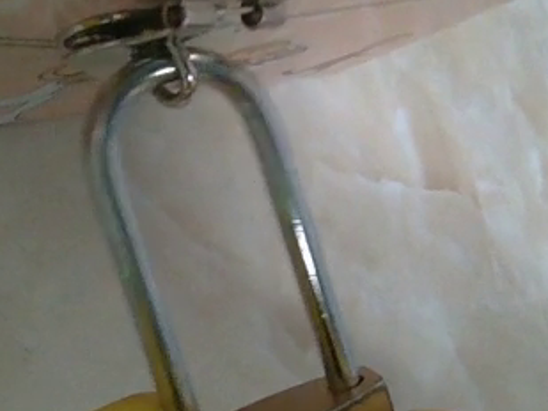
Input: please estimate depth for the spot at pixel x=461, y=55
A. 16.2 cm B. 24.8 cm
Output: B
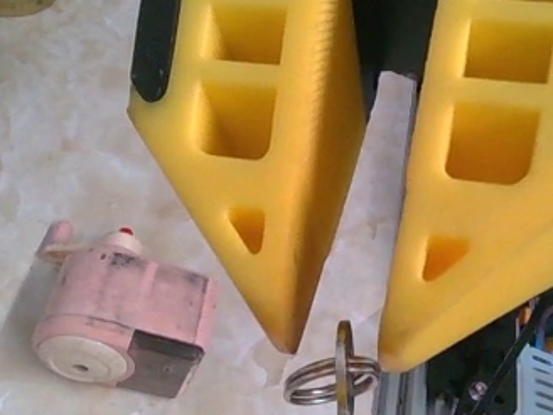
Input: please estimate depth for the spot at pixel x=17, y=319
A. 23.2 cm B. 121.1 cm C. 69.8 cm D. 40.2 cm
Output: D
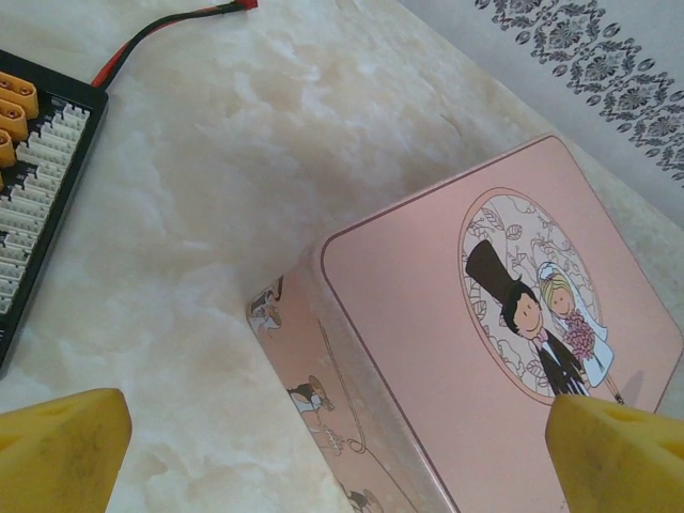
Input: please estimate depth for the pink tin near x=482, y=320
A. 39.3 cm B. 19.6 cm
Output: B
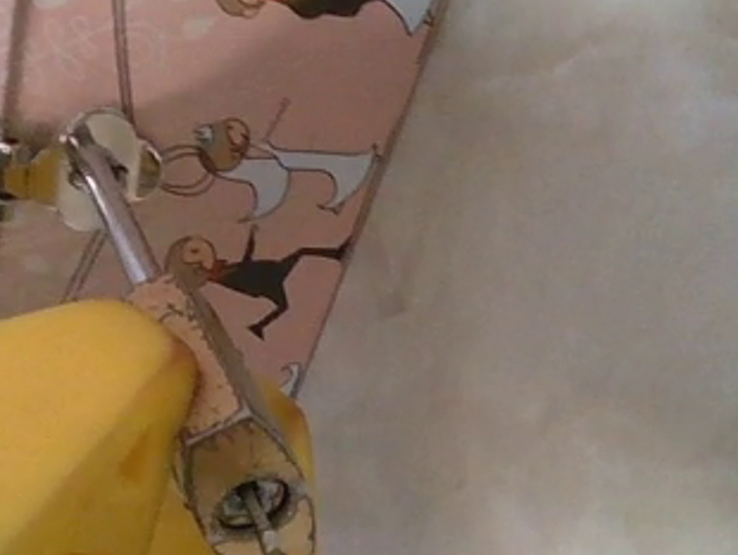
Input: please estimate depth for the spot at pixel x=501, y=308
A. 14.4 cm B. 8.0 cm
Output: A
